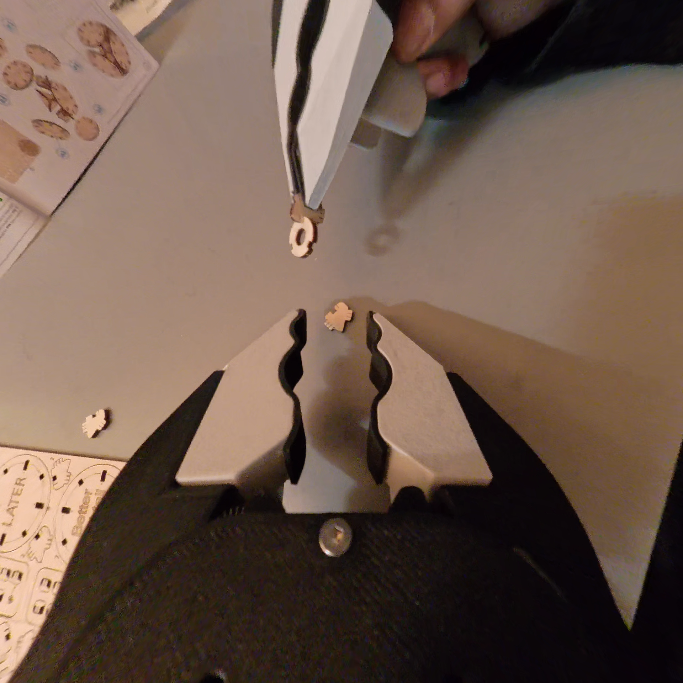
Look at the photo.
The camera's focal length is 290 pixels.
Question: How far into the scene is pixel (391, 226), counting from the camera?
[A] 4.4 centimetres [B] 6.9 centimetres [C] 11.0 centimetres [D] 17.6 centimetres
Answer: D

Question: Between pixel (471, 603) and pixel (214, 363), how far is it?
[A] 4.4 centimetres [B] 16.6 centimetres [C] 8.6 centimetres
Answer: B

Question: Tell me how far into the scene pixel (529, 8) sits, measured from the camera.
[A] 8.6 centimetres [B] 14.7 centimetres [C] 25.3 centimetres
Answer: B

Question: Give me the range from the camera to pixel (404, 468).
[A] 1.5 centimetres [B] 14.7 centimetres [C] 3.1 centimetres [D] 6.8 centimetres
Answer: D

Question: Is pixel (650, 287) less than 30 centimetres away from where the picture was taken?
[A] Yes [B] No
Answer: A

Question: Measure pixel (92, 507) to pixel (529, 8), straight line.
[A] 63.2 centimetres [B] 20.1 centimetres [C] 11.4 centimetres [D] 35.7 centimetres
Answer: D

